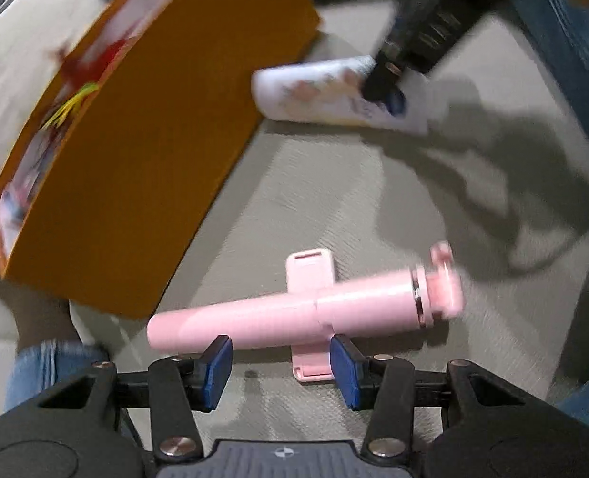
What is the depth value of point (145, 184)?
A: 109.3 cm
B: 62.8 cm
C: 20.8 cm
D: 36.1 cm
C: 20.8 cm

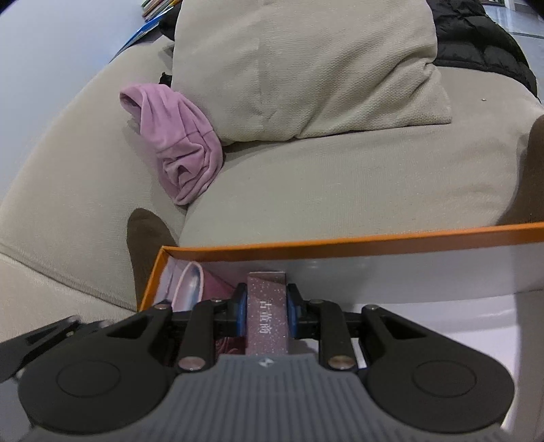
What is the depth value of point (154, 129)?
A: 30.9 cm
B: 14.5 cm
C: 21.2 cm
A: 30.9 cm

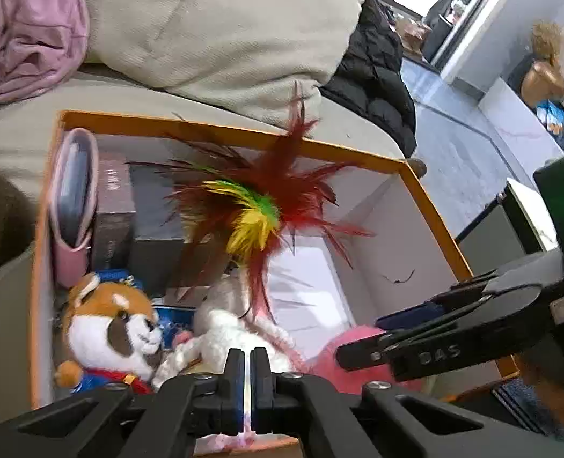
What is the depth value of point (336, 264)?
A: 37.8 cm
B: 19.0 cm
A: 37.8 cm

